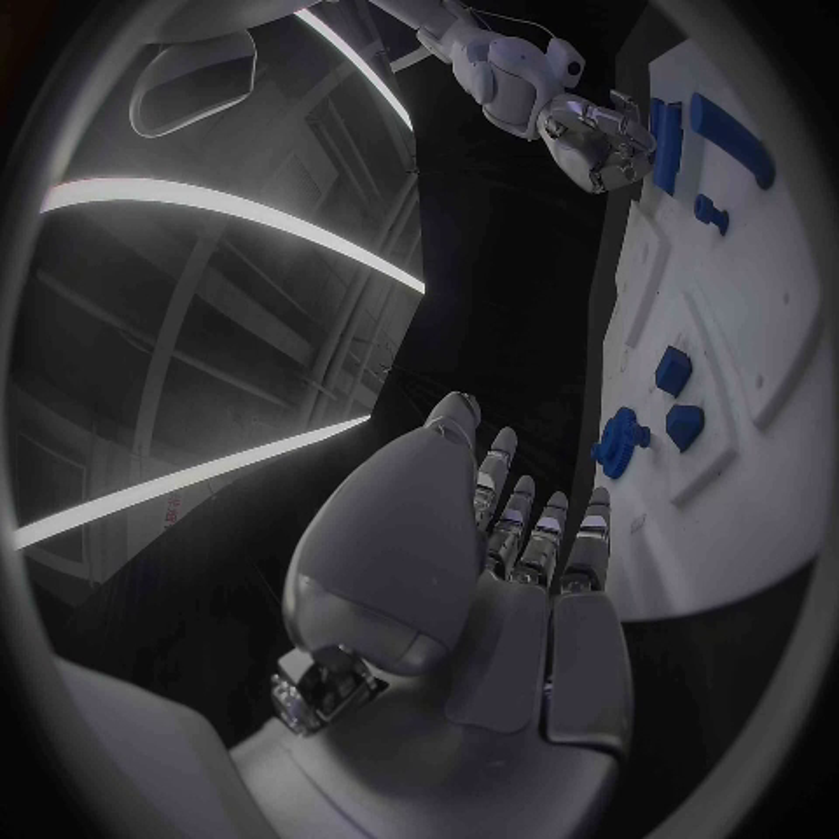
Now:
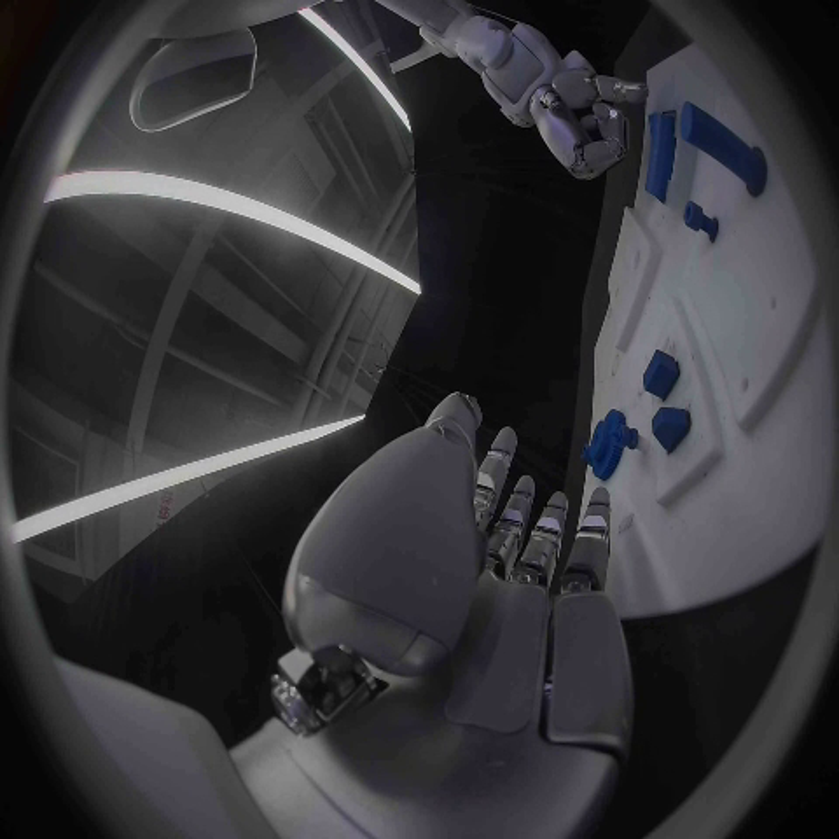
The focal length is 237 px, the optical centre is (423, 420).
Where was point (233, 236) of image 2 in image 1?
[236, 240]
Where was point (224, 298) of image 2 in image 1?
[228, 301]
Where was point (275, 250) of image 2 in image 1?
[278, 253]
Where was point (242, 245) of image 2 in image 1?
[245, 248]
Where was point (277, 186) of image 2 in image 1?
[279, 188]
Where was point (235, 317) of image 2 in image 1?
[239, 319]
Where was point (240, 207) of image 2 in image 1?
[243, 210]
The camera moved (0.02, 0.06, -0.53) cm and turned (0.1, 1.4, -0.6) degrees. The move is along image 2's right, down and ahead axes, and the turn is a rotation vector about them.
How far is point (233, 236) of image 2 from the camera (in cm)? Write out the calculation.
In image 1: (236, 240)
Lens distortion: too large to triangulate
Depth ≈ 141.6 cm
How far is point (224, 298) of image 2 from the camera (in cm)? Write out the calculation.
In image 1: (228, 301)
Lens distortion: too large to triangulate
Depth ≈ 147.6 cm
